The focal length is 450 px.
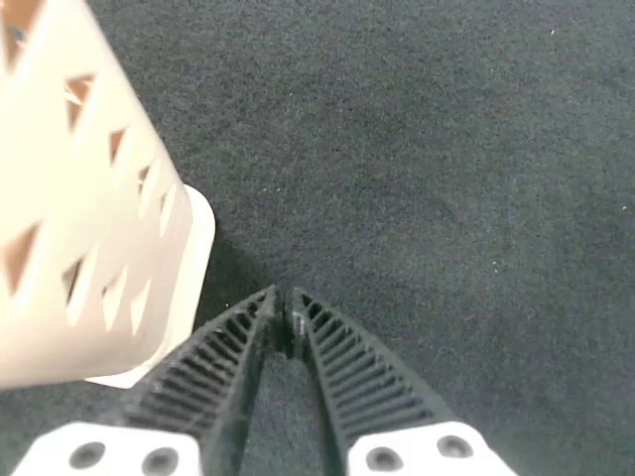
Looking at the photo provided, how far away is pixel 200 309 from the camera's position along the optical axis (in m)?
0.156

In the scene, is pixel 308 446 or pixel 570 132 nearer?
pixel 308 446

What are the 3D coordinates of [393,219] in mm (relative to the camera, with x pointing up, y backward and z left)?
(7, -172, -26)

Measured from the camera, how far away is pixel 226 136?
0.578 feet

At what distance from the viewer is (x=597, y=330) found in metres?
0.166

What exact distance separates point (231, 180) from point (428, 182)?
7.7 centimetres

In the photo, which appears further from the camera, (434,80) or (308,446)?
(434,80)

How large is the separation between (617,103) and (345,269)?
0.142 meters

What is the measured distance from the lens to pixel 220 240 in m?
0.164

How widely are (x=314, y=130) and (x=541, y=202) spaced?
0.095 meters

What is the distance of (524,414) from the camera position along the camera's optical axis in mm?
156

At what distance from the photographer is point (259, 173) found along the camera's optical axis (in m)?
0.173

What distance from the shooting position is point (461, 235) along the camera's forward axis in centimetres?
17.2

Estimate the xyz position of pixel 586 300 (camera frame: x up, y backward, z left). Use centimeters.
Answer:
(-2.4, -16.9, -9.8)

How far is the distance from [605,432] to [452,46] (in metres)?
0.163

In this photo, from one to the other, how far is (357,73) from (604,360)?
0.480ft

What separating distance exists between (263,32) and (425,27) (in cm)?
7.1

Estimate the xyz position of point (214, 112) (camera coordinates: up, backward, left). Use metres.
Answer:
(0.050, -0.179, 0.044)

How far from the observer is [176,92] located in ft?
0.589

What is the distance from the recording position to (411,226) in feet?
0.564
